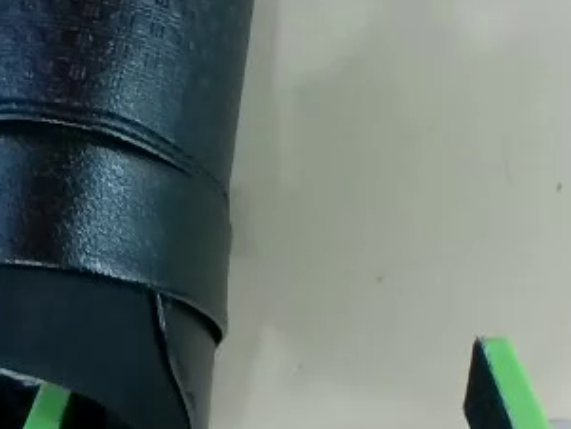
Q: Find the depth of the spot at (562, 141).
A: 19 centimetres
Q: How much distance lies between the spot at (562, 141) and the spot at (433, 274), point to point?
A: 6 centimetres
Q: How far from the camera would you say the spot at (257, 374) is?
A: 22 centimetres
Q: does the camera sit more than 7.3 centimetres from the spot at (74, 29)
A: yes
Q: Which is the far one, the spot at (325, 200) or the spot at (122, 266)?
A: the spot at (325, 200)
